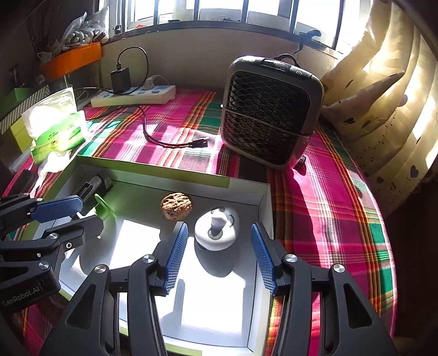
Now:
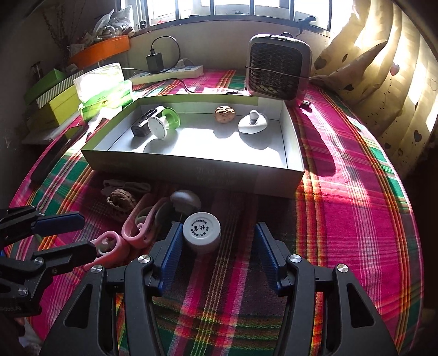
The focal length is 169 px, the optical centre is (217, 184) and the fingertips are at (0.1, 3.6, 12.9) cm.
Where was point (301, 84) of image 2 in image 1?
[299, 145]
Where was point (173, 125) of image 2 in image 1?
[110, 213]
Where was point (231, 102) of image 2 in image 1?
[189, 181]
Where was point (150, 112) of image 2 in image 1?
[85, 189]
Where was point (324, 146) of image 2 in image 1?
[315, 247]
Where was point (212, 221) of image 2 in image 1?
out of view
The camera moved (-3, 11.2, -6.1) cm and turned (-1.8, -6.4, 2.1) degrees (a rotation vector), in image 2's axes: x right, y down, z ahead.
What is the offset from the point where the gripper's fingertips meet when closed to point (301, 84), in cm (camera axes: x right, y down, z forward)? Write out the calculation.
Match in image 1: (299, 145)
Lens distortion: too large to triangulate
Depth by eye ≈ 21.8 cm
Right of the camera ≈ 13.9 cm
Down from the camera ≈ -16.4 cm
Offset = (right, down, depth) - fingertips = (13.9, -16.4, 21.8) - (0.1, 3.6, 12.9) = (13.8, -20.0, 8.9) cm
Would the fingertips close on that exact spot? no
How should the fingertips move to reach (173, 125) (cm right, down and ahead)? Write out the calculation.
Match in image 1: (110, 213)
Lens distortion: too large to triangulate
Depth by eye ≈ 21.1 cm
Right of the camera ≈ -5.8 cm
Down from the camera ≈ -7.9 cm
Offset = (right, down, depth) - fingertips = (-5.8, -7.9, 21.1) - (0.1, 3.6, 12.9) = (-5.9, -11.5, 8.2) cm
Would the fingertips close on that exact spot? no
